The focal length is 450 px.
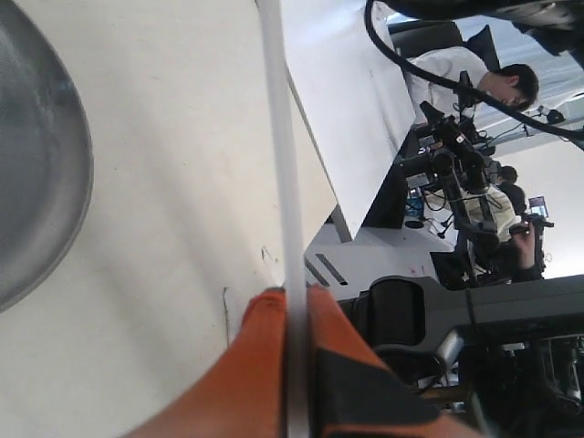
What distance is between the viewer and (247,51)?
0.683m

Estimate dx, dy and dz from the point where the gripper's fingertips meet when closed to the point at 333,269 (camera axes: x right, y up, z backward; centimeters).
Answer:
(16.0, -23.4, -155.6)

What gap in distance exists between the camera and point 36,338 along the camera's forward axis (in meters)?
0.288

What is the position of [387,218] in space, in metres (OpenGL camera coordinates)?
(0.328, -0.068, -1.520)

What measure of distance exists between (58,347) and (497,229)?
1353 millimetres

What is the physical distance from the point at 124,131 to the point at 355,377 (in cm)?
38.2

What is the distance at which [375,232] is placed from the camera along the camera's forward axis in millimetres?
1555

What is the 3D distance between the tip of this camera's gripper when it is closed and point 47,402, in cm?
24.3

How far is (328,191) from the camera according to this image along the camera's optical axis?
2.632 feet

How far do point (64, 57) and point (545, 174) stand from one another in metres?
4.481

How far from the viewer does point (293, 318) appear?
9.9 cm

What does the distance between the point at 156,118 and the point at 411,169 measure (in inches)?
40.88

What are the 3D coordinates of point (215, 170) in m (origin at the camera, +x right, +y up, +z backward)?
(-0.086, 0.033, -0.517)

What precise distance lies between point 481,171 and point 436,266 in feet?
1.600

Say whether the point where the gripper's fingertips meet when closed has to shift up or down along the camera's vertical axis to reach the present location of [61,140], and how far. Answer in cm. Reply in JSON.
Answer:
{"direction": "up", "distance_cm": 7.5}

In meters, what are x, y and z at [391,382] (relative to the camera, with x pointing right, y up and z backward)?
(0.017, -0.030, -0.074)

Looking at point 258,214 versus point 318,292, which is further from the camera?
point 258,214

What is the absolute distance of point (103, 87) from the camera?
0.403 metres

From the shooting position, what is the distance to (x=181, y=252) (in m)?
0.426

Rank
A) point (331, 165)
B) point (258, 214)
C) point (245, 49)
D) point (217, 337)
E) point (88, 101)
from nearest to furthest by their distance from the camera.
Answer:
point (88, 101) → point (217, 337) → point (258, 214) → point (245, 49) → point (331, 165)

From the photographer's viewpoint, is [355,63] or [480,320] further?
[355,63]

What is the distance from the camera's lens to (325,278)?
1.702 metres

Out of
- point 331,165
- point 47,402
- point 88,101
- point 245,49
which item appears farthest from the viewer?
point 331,165

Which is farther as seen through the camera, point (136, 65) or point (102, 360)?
point (136, 65)

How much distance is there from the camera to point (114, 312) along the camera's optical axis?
34.3 centimetres

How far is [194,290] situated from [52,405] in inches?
6.29

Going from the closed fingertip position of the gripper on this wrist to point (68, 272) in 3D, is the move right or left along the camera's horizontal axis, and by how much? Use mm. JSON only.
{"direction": "left", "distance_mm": 158}
